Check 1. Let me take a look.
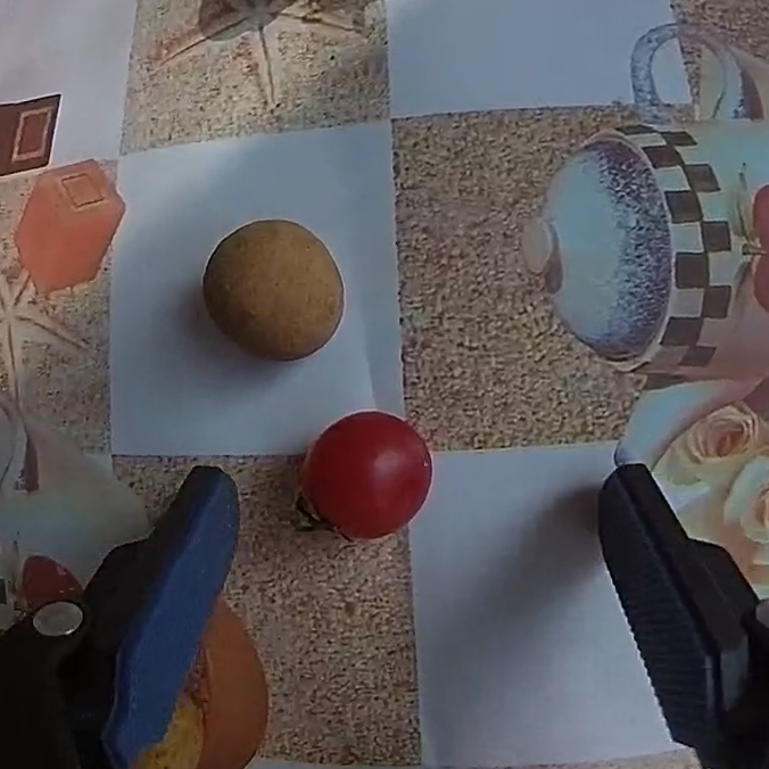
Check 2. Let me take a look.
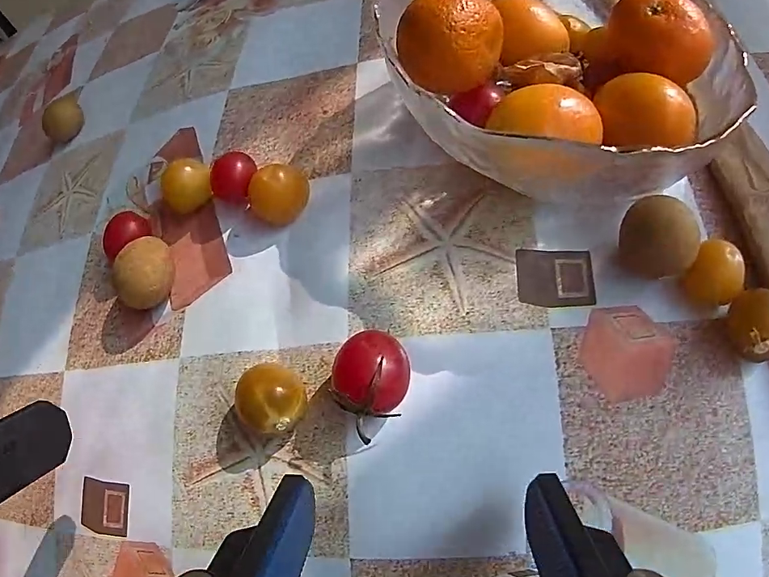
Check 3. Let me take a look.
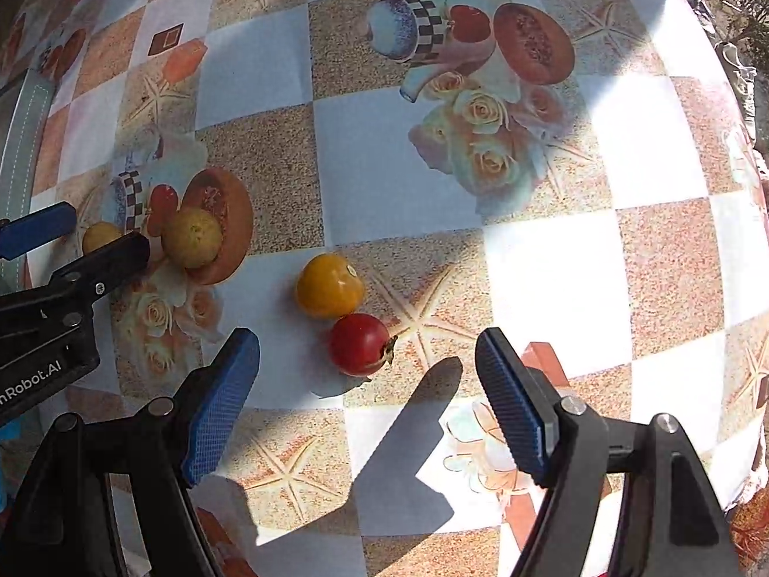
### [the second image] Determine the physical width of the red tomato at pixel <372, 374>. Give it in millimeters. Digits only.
21

